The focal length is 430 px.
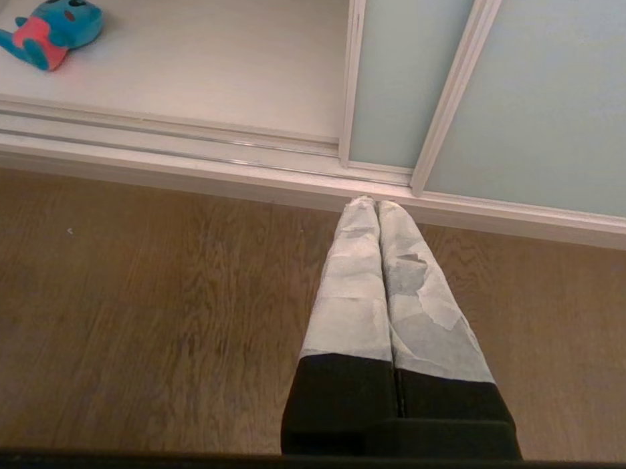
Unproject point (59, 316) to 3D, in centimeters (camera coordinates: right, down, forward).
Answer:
(-42.9, 14.0, 74.5)

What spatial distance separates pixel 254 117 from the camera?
2.700 feet

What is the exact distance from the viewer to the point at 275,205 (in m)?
0.84

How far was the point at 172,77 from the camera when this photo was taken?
85.9 centimetres

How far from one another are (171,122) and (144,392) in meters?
0.48

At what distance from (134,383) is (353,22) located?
625 millimetres

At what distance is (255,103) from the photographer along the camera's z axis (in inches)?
32.90

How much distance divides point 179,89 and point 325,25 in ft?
1.12

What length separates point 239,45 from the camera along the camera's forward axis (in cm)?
89.5

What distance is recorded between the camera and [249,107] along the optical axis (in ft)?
2.73

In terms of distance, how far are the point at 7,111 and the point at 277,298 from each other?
2.065 feet

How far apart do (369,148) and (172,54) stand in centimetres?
46.7

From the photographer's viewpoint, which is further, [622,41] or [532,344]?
[532,344]

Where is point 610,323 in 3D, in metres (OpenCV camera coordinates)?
(0.547, 0.163, 0.751)

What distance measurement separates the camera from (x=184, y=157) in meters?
0.80

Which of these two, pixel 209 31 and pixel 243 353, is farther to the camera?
pixel 209 31

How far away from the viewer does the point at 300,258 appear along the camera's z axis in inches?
31.23

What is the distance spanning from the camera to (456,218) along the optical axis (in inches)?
31.39

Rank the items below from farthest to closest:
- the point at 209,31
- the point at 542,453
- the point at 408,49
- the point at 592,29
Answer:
the point at 209,31
the point at 542,453
the point at 408,49
the point at 592,29

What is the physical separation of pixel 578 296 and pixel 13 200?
1.08 m

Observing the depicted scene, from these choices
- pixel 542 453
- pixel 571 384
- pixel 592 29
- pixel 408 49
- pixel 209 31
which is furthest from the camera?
pixel 209 31

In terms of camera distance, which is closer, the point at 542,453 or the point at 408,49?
the point at 408,49

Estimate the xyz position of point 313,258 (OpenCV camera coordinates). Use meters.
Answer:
(0.002, 0.044, 0.792)
